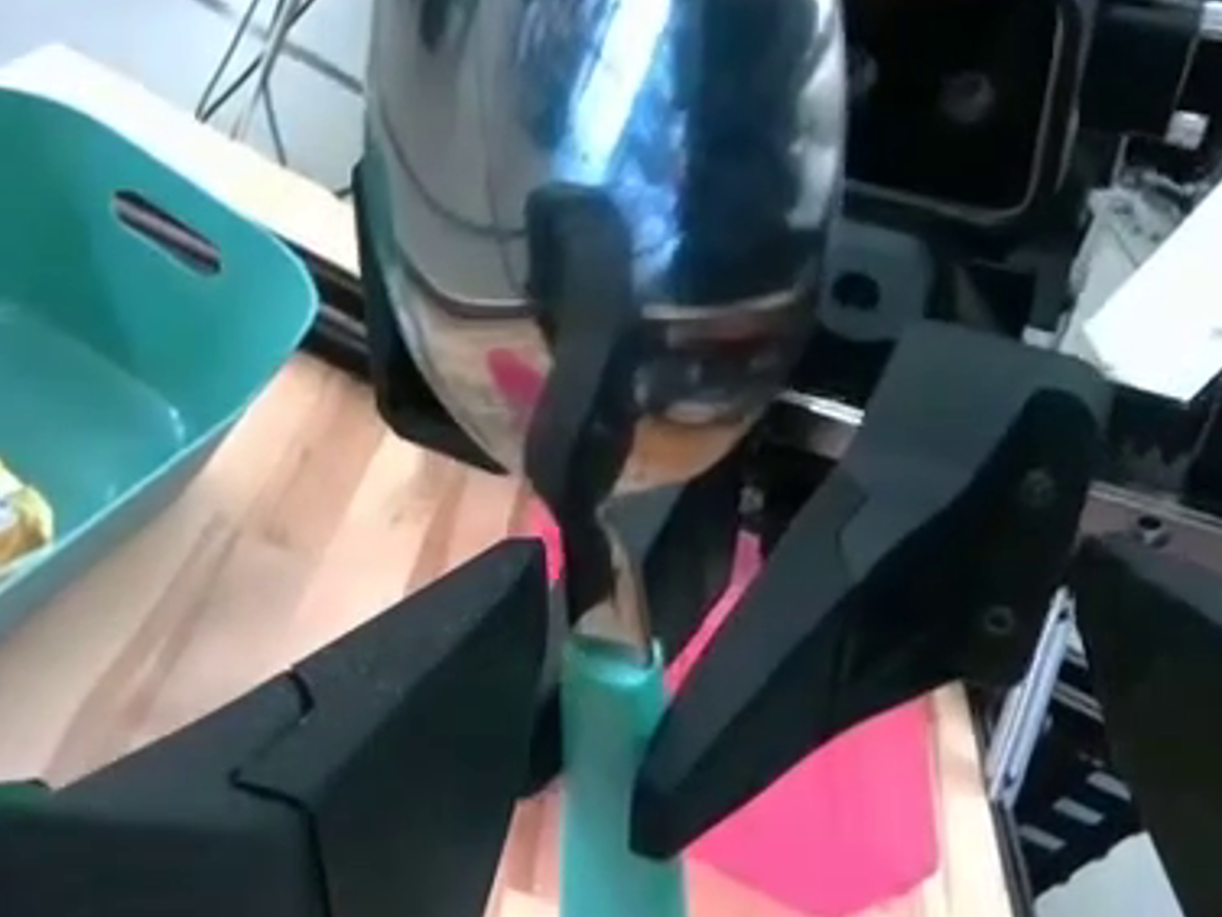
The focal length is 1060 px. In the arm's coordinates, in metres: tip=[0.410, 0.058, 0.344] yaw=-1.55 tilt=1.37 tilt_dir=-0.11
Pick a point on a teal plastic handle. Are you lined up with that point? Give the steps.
Teal plastic handle: pixel (625, 889)
Spot straight below the gripper: (750, 656)
Error right in the picture ≈ -0.001 m
Error up in the picture ≈ -0.016 m
Picture right, in the arm's axes = (cos(yaw), sin(yaw)) = (cos(-1.55), sin(-1.55)) = (0.021, -1.000)
Picture up, in the arm's axes = (-sin(yaw), cos(yaw)) = (1.000, 0.021)
Move = error right × picture right + error up × picture up = -0.001 × (0.021, -1.000) + (-0.016) × (1.000, 0.021) = (-0.016, 0.001) m
New position = tip + move = (0.410, 0.058) + (-0.016, 0.001) = (0.394, 0.059) m
Length of the move = √((-0.016)² + 0.001²) = 0.016 m
Lined up (within 0.02 m)? 0.016 < 0.02, so yes
